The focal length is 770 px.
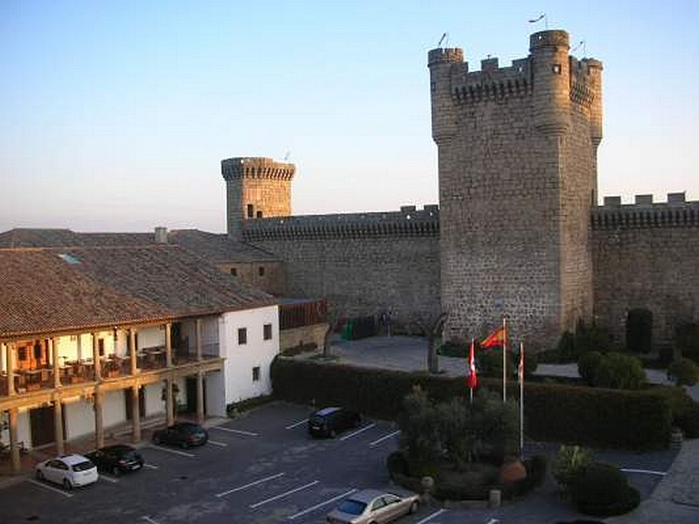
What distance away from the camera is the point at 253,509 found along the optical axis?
2448 centimetres

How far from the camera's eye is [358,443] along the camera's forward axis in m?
31.6

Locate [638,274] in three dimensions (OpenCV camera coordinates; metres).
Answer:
(16.35, 0.72, 43.44)

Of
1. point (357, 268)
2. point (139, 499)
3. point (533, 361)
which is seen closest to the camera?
point (139, 499)

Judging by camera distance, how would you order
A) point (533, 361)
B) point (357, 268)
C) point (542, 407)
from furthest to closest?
1. point (357, 268)
2. point (533, 361)
3. point (542, 407)

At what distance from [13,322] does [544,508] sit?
20011mm

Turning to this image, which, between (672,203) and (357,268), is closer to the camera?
(672,203)

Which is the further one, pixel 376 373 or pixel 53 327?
pixel 376 373

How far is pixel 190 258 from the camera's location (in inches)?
1654

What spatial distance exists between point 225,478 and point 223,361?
9.51 metres

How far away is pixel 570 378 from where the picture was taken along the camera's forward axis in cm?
3553

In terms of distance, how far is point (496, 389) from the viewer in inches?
1241

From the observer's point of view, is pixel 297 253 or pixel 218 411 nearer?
pixel 218 411

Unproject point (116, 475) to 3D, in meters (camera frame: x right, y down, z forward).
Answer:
(-8.56, 7.85, 28.19)

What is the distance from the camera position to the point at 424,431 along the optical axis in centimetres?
2633

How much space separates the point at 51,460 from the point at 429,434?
45.0 ft

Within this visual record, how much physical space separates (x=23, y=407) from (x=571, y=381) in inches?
918

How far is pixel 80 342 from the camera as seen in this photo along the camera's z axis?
109ft

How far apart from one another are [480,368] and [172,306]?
14.1 m

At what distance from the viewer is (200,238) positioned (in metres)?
58.5

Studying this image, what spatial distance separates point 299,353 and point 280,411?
22.1ft

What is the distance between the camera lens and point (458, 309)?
4359cm

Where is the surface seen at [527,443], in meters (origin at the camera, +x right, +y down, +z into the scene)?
(7.13, 7.27, 30.75)
